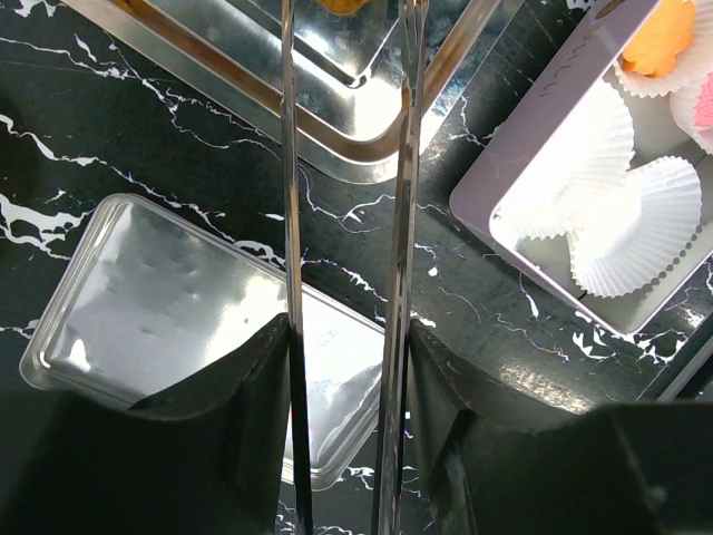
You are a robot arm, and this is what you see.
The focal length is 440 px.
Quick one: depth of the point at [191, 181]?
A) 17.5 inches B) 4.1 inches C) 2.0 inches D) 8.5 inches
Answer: D)
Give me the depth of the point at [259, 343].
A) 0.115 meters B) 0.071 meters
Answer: A)
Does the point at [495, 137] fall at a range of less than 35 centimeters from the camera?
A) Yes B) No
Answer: A)
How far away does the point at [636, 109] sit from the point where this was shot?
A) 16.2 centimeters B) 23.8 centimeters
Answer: B)
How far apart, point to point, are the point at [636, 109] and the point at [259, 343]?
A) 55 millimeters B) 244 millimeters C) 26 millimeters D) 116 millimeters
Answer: B)
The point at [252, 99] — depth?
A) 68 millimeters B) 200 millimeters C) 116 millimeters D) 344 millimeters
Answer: B)
